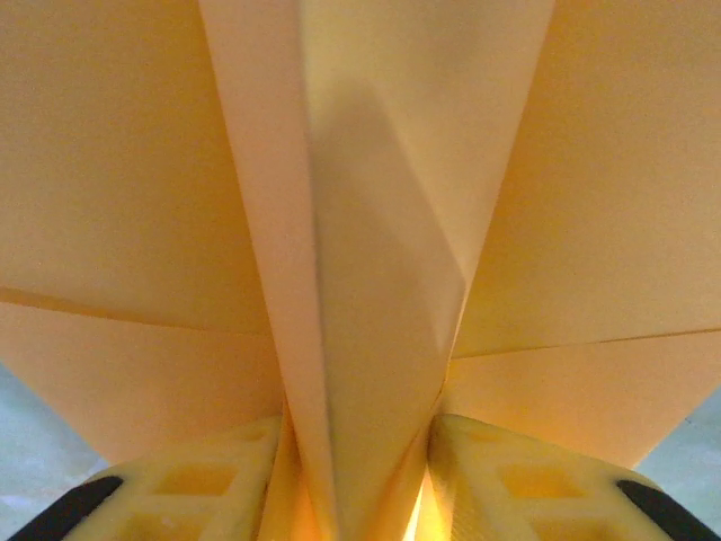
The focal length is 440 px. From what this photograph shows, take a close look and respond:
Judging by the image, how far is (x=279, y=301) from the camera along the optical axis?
0.233ft

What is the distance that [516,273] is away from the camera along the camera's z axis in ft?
0.263

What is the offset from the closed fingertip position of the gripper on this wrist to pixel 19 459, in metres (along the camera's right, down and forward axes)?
(-0.079, 0.013, 0.005)

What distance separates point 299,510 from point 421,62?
7.9 cm

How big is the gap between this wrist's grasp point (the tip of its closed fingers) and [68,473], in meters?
0.071

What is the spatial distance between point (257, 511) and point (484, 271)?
5.4 cm

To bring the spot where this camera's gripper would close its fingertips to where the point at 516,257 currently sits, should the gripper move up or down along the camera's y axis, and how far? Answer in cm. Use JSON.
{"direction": "up", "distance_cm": 3.2}

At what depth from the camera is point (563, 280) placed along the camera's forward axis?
81 mm

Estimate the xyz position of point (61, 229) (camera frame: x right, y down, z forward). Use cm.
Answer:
(-5.2, -0.7, 7.7)

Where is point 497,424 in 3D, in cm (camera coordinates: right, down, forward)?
(2.8, 3.2, 9.0)

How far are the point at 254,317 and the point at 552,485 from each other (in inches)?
2.30

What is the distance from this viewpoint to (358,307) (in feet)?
0.216

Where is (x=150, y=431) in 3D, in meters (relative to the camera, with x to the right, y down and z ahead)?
(-0.044, 0.034, 0.093)

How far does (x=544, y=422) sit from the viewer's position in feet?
0.294

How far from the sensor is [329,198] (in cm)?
5.9

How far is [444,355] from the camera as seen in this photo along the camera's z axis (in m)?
0.081

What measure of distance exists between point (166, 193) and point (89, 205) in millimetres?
14

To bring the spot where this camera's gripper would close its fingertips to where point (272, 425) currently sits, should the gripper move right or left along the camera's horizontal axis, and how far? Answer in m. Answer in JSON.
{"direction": "left", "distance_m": 0.018}

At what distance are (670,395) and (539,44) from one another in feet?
0.234

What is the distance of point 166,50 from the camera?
66 mm

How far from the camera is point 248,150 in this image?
6.6cm

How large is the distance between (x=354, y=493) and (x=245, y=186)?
0.056 metres
